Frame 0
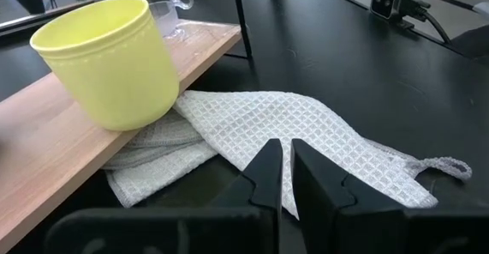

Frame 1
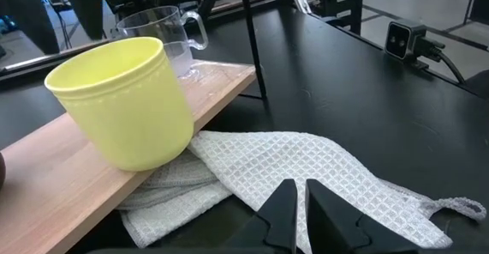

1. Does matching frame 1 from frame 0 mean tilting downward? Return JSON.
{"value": "no"}
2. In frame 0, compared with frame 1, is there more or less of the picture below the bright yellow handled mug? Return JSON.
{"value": "more"}
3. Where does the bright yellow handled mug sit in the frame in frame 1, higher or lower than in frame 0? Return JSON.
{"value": "lower"}
